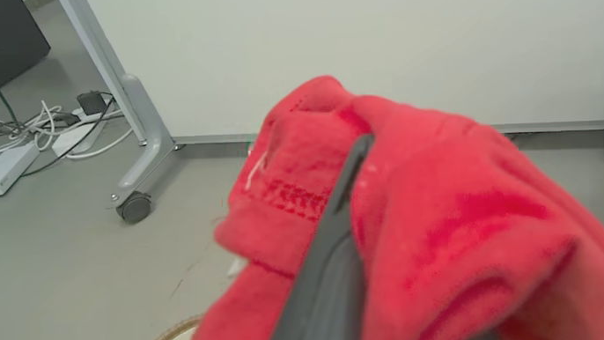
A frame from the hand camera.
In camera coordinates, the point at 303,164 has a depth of 94 mm.
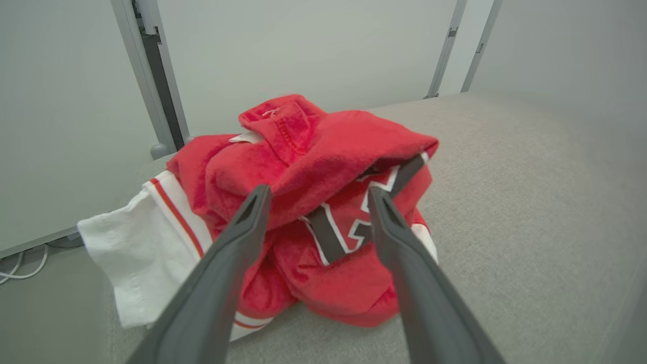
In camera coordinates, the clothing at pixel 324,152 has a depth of 115 mm.
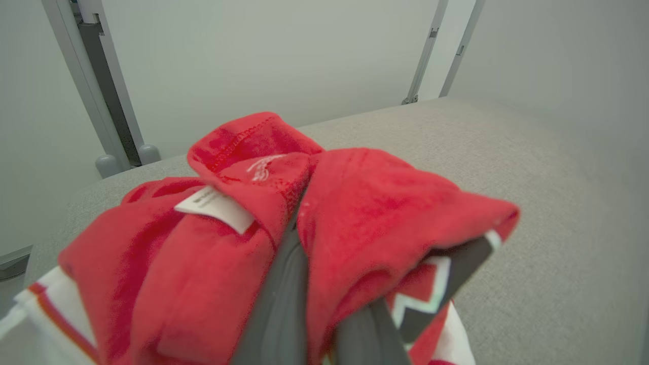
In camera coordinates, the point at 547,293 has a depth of 226 mm.
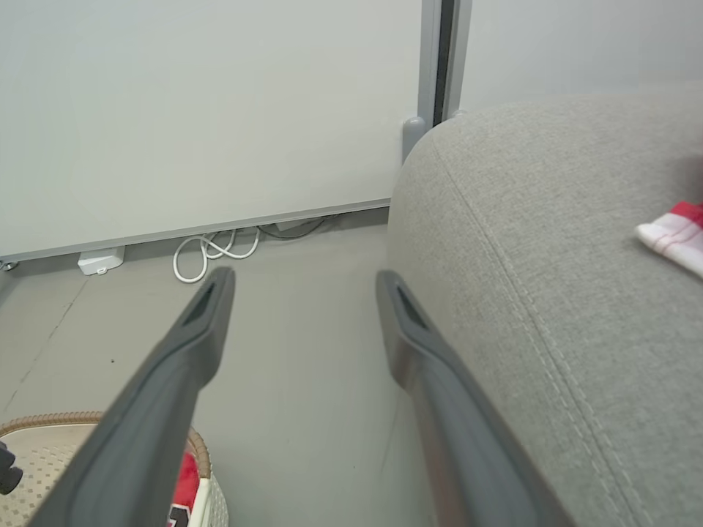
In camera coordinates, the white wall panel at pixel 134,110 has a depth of 557 mm.
